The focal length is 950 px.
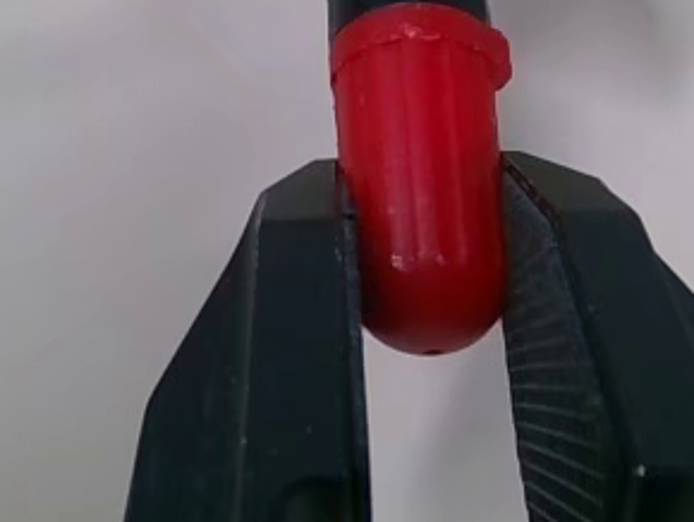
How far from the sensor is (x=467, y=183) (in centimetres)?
9.0

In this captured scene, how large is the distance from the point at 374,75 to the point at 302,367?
38mm

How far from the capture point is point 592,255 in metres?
0.07

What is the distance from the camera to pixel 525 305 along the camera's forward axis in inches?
3.36

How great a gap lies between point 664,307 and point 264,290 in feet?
0.10

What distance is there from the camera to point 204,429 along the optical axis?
65 mm

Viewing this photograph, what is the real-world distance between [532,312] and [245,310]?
0.03 m

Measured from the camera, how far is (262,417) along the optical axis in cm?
6.4

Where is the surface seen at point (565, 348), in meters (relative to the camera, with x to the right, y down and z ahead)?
(0.016, 0.006, 0.072)

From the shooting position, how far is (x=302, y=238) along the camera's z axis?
0.08 m

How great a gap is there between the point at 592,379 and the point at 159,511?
0.03 metres

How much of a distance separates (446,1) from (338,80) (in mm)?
14

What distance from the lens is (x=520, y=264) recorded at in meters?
0.09

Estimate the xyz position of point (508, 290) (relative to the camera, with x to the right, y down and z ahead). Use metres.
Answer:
(0.015, 0.003, 0.091)

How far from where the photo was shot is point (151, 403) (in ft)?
0.22

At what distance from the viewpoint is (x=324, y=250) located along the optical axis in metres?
0.08

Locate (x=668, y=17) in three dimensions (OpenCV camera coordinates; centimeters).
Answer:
(8.7, -6.5, 25.1)
